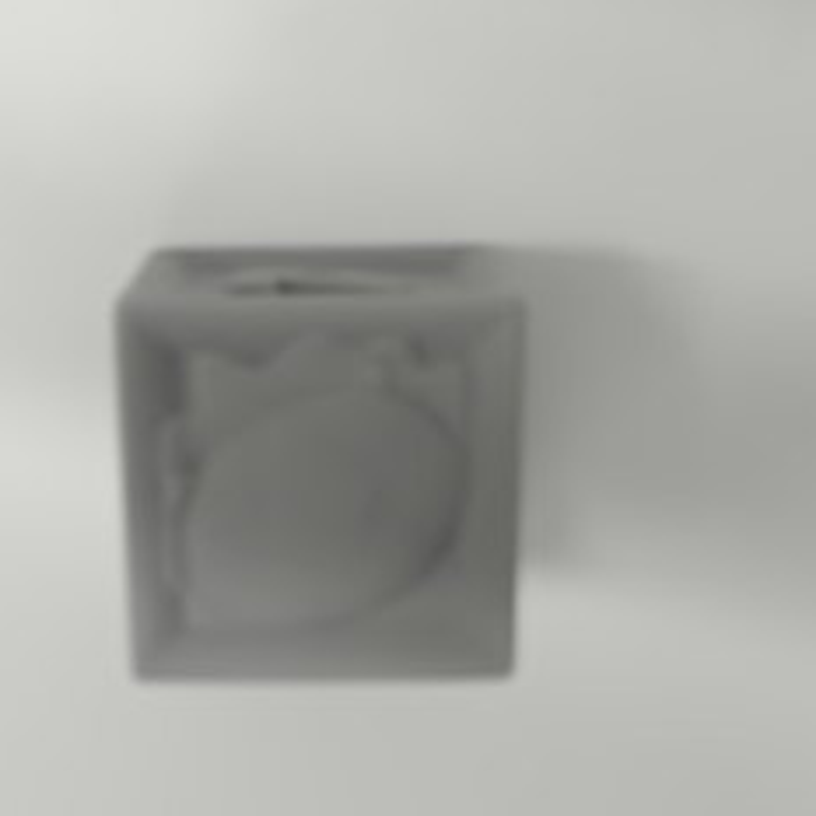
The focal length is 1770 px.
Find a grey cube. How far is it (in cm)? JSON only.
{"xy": [316, 397], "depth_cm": 23.4}
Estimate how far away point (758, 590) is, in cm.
29.4
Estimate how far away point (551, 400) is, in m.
0.29
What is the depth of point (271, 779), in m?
0.31
